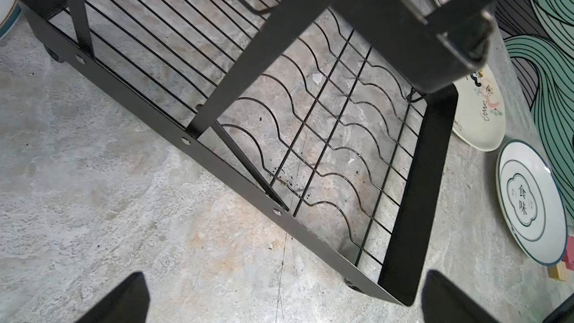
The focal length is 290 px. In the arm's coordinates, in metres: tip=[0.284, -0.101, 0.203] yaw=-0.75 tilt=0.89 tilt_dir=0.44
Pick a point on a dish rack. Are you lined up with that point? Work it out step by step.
Dish rack: pixel (423, 175)
Spot straight below the gripper: (193, 250)
Gap right in the picture: about 0.262 m
Gap up in the picture: about 0.073 m
Picture right, in the arm's axes = (cos(yaw), sin(yaw)) = (cos(-0.75), sin(-0.75)) = (0.732, -0.682)
Picture up, in the arm's axes = (-sin(yaw), cos(yaw)) = (0.682, 0.732)
Move = gap right * picture right + gap up * picture up = 0.262 * (0.732, -0.682) + 0.073 * (0.682, 0.732) = (0.242, -0.125) m
Target = tip + move = (0.284, -0.101) + (0.242, -0.125) = (0.526, -0.226) m
Length of the move = sqrt(0.242^2 + (-0.125)^2) = 0.272 m
Lined up (within 0.02 m)? 0.272 >= 0.02, so no
